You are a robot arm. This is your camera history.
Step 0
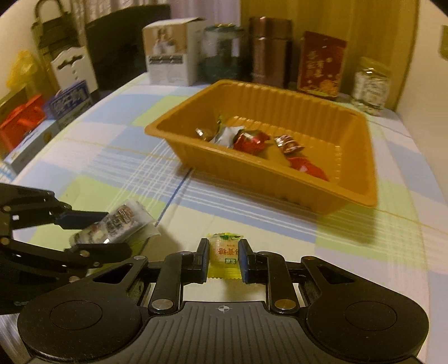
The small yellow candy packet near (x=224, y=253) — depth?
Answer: 12.6 centimetres
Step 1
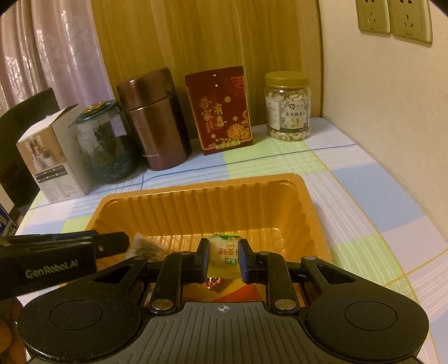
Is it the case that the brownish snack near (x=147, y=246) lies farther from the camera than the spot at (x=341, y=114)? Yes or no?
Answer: no
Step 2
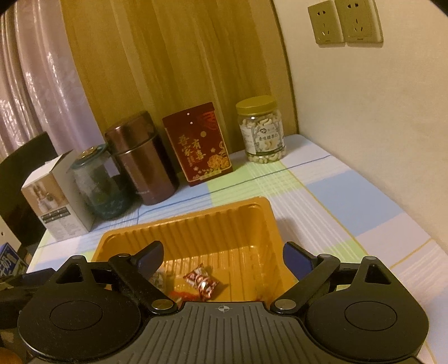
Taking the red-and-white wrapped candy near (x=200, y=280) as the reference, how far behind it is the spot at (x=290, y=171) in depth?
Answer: 16.6 centimetres
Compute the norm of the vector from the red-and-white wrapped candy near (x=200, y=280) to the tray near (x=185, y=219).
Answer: 8.6 centimetres
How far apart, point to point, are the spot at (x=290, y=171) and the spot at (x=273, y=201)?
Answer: 9.6 centimetres
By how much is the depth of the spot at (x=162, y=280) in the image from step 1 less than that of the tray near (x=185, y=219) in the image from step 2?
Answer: 21.3 centimetres
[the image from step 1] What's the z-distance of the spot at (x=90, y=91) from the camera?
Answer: 101.1 centimetres
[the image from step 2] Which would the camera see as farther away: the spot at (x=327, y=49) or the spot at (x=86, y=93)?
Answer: the spot at (x=86, y=93)
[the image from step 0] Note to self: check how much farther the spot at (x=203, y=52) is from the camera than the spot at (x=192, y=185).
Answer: 18.7 centimetres
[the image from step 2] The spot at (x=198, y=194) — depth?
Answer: 44.1 centimetres
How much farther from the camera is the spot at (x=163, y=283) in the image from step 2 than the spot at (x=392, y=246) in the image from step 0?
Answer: 8.2 centimetres
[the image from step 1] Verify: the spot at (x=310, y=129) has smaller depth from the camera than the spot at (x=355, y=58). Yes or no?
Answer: no
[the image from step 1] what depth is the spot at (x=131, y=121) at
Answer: 35.6 centimetres
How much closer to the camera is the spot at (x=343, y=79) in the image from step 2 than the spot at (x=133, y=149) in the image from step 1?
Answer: 11.0 centimetres
